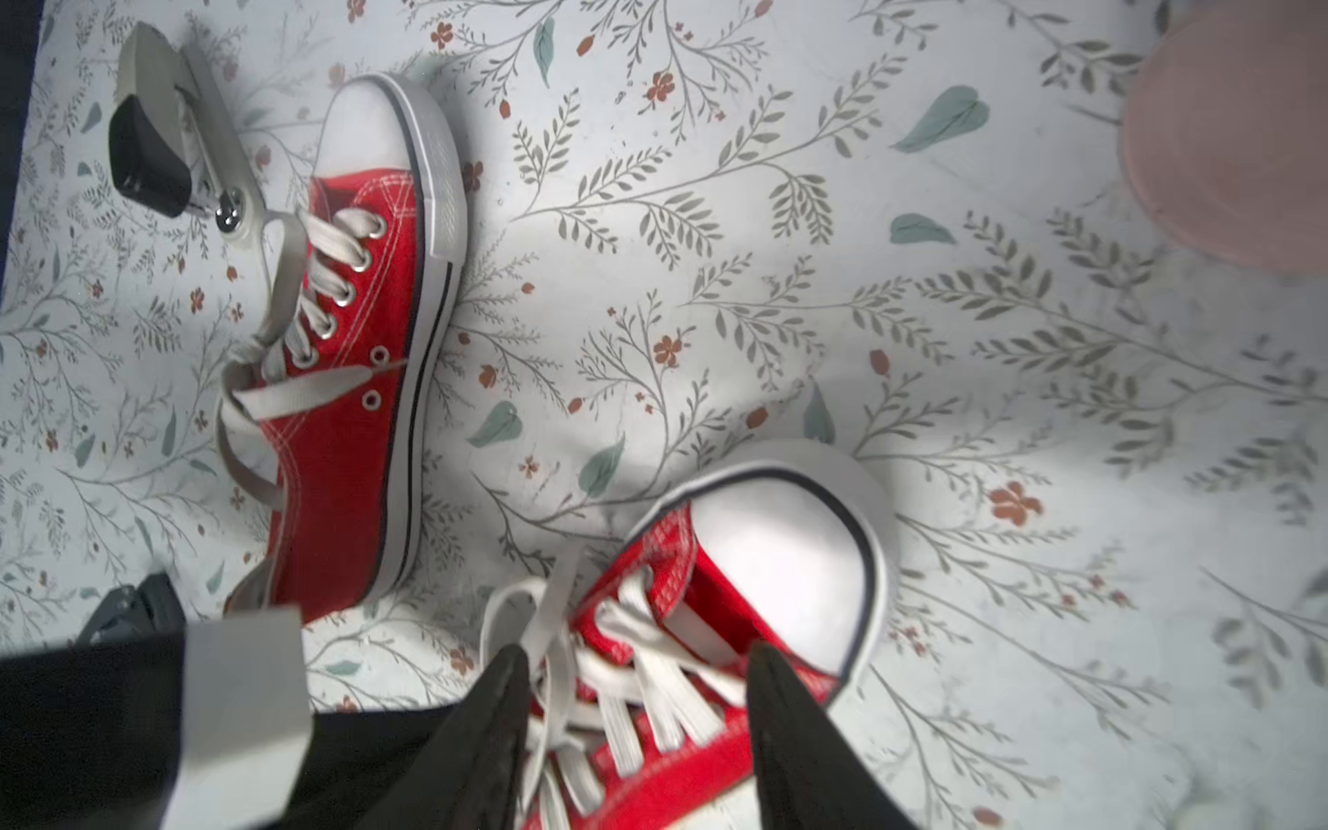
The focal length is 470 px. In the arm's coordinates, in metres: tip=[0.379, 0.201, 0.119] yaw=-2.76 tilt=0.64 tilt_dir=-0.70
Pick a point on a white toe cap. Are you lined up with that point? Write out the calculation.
White toe cap: at (782, 560)
Where the gripper would land if lowered vertically: (704, 594)
Error right in the picture ≈ 0.025 m
Error up in the picture ≈ 0.013 m
Picture right, in the arm's axes = (cos(yaw), sin(yaw)) = (cos(-2.76), sin(-2.76)) = (-0.928, -0.372)
Picture up, in the arm's axes = (-sin(yaw), cos(yaw)) = (0.372, -0.928)
Move = error right × picture right + error up × picture up = 0.025 × (-0.928, -0.372) + 0.013 × (0.372, -0.928) = (-0.018, -0.021) m
Target = tip + move = (0.379, 0.201) + (-0.018, -0.021) = (0.361, 0.180) m
Distance to move = √((-0.018)² + (-0.021)²) = 0.028 m
Lined up (within 0.02 m)? 0.028 ≥ 0.02, so no
